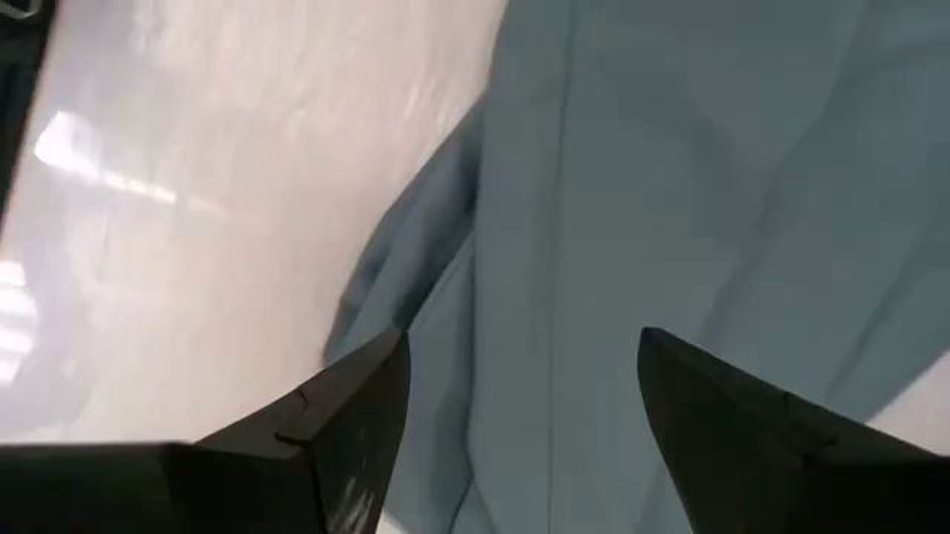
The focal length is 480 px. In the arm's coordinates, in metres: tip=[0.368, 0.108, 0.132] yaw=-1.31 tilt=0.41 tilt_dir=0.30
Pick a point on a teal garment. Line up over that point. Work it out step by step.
Teal garment: at (685, 183)
Going straight down, the gripper lands at: (504, 322)
Error right in the image: about 0.081 m
Error up in the image: about 0.063 m
Image right, in the arm's axes = (cos(yaw), sin(yaw)) = (cos(-1.31), sin(-1.31)) = (0.258, -0.966)
Image up, in the arm's axes = (-sin(yaw), cos(yaw)) = (0.966, 0.258)
Move = error right * image right + error up * image up = 0.081 * (0.258, -0.966) + 0.063 * (0.966, 0.258) = (0.082, -0.062) m
New position = tip + move = (0.368, 0.108) + (0.082, -0.062) = (0.450, 0.046) m
Length of the move = sqrt(0.082^2 + (-0.062)^2) = 0.103 m
Lined up before moving (within 0.02 m)? 0.103 >= 0.02, so no
